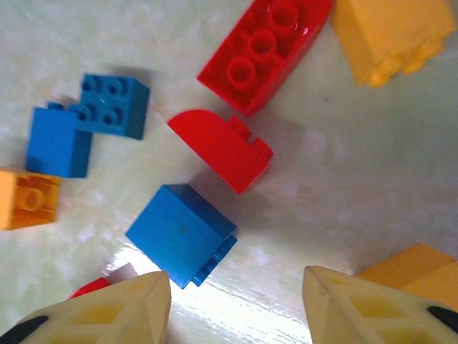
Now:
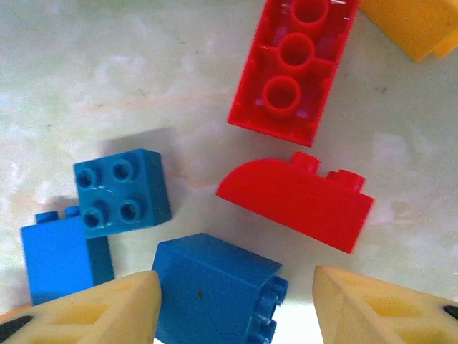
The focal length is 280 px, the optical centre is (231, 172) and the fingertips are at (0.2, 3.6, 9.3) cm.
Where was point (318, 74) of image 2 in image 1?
[271, 66]
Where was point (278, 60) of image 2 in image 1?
[247, 46]
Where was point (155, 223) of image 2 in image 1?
[126, 134]
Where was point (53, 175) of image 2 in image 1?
[69, 78]
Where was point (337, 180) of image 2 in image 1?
[253, 146]
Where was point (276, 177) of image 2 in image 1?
[211, 126]
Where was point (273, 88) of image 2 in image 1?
[236, 65]
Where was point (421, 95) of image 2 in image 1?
[351, 112]
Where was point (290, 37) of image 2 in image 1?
[261, 32]
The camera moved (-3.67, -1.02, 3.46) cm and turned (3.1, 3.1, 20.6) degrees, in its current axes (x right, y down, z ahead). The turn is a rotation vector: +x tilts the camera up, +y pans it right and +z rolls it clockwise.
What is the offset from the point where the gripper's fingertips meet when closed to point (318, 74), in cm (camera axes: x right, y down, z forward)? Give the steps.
In image 1: (271, 66)
Lens distortion: small
With the camera's turn undone = (271, 66) rotated by (-3.1, -3.1, -20.6) degrees = (219, 79)
Disparity in x = 219 - 318 = -99 px
Pixels from centre = 219 - 231 = -12 px
Depth = (focal length * move right - pixels from centre * move ahead) / disparity = (280 * (-3.67) - (-12) * 3.46) / (-99) = (-1027.6 - (-41.52)) / (-99) = -986.08 / (-99) = 10.0 cm
Right of the camera = (x - centre x) * depth / focal length = (318 - 231) * 10.0 / 280 = 3.1 cm
Down from the camera = (y - centre y) * depth / focal length = (74 - 172) * 10.0 / 280 = -3.5 cm
Offset = (right, down, depth) - fingertips = (3.1, -3.5, 10.0) - (0.2, 3.6, 9.3) = (2.9, -7.1, 0.7) cm
Is that point where the fingertips would close? no
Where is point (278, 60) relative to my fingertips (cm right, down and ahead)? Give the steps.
In image 1: (247, 46)
Lens distortion: small
With the camera's turn undone = (247, 46) rotated by (-3.1, -3.1, -20.6) degrees = (190, 68)
Disparity in x = 190 - 278 = -88 px
Pixels from centre = 190 - 231 = -41 px
Depth = (focal length * move right - pixels from centre * move ahead) / disparity = (280 * (-3.67) - (-41) * 3.46) / (-88) = (-1027.6 - (-141.86)) / (-88) = -885.74 / (-88) = 10.1 cm
Right of the camera = (x - centre x) * depth / focal length = (278 - 231) * 10.1 / 280 = 1.7 cm
Down from the camera = (y - centre y) * depth / focal length = (60 - 172) * 10.1 / 280 = -4.0 cm
Offset = (right, down, depth) - fingertips = (1.7, -4.0, 10.1) - (0.2, 3.6, 9.3) = (1.5, -7.6, 0.8) cm
Is that point where the fingertips would close? no
